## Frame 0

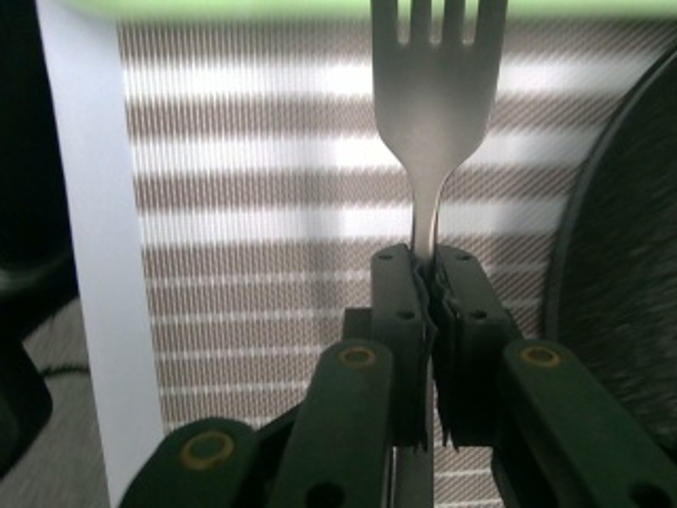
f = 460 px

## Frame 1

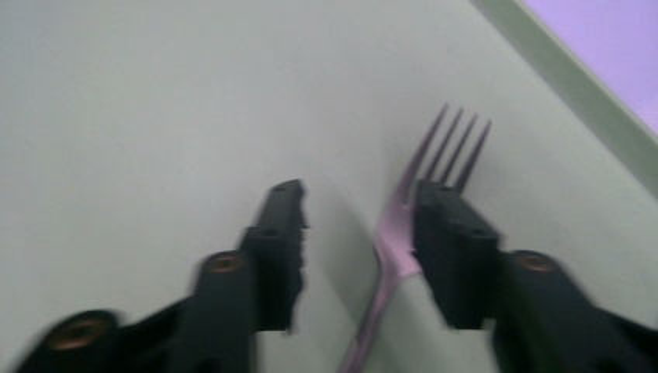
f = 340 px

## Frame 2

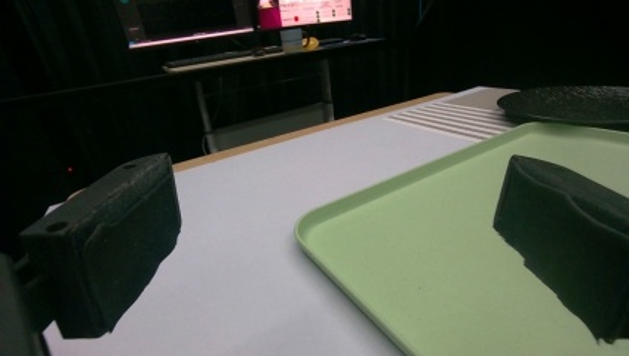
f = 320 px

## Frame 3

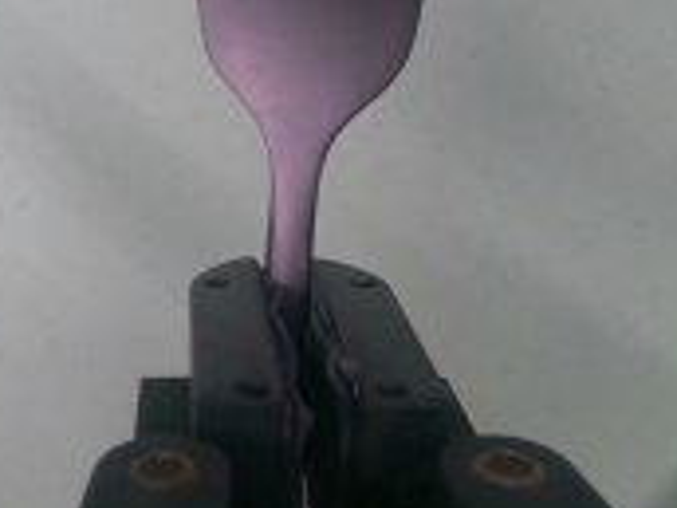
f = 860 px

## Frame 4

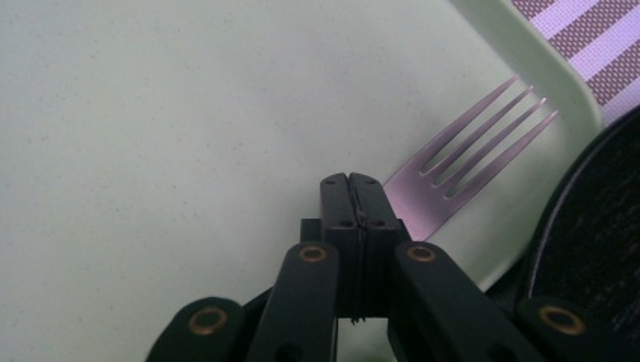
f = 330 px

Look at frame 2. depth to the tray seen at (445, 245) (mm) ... 237
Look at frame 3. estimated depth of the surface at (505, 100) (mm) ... 157
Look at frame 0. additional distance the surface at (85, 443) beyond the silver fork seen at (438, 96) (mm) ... 605
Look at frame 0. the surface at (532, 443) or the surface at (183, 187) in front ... surface at (532, 443)
